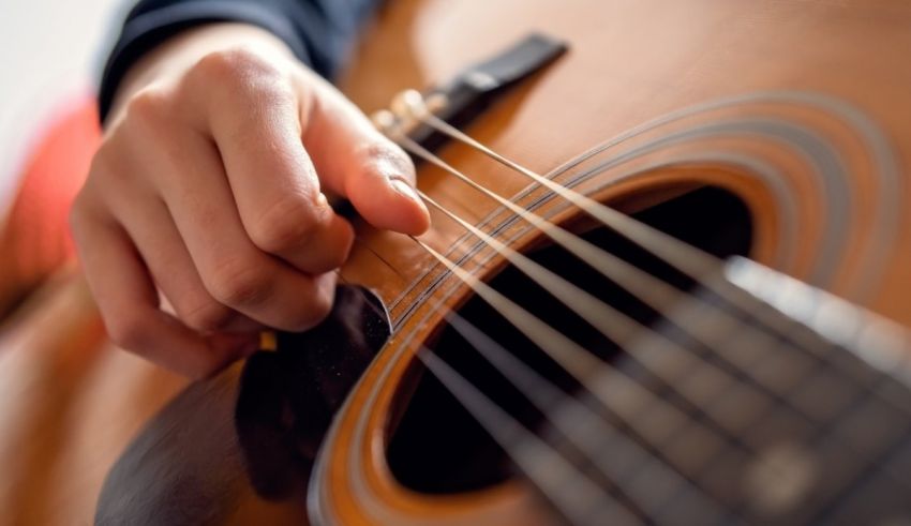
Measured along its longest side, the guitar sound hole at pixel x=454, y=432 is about 9.6 centimetres.
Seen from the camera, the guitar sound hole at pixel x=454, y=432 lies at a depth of 26.0 centimetres.
